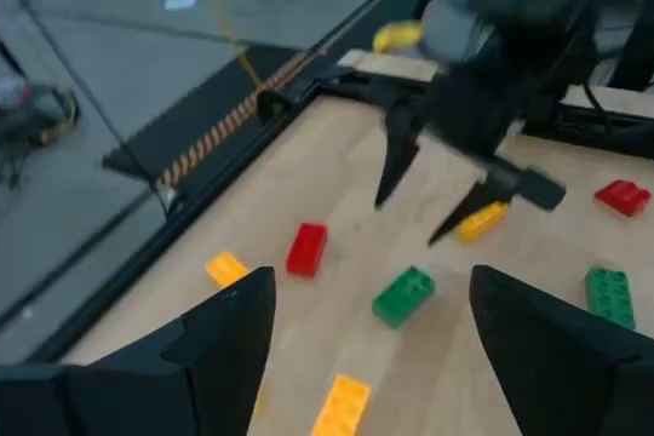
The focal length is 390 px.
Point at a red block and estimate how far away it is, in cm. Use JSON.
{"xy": [304, 256], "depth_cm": 44.6}
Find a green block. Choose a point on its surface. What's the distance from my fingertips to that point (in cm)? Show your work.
Where the fingertips would meet: pixel (372, 290), depth ≈ 11.0 cm
Green block: pixel (401, 298), depth ≈ 39.8 cm
Forward = object depth - fingertip depth = 39.8 - 11.0 = 28.8 cm
Right of the fingertips ≈ 5.6 cm
Down from the fingertips ≈ 5.9 cm
Total distance = sqrt(forward^2 + right^2 + down^2) = sqrt(28.8^2 + 5.6^2 + 5.9^2) = 29.9 cm
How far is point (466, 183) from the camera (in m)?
0.530
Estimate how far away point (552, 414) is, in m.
0.072
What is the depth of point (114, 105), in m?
2.568
